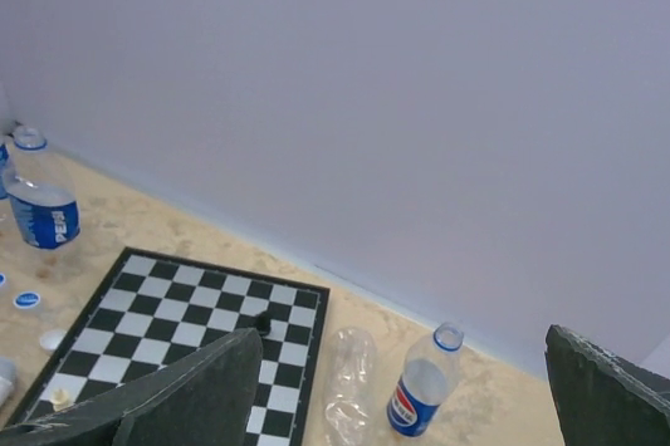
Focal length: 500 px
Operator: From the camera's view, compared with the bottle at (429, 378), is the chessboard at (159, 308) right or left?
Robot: Left.
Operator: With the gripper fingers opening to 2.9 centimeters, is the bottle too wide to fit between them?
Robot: Yes.
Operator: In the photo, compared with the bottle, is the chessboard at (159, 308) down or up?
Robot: Up.
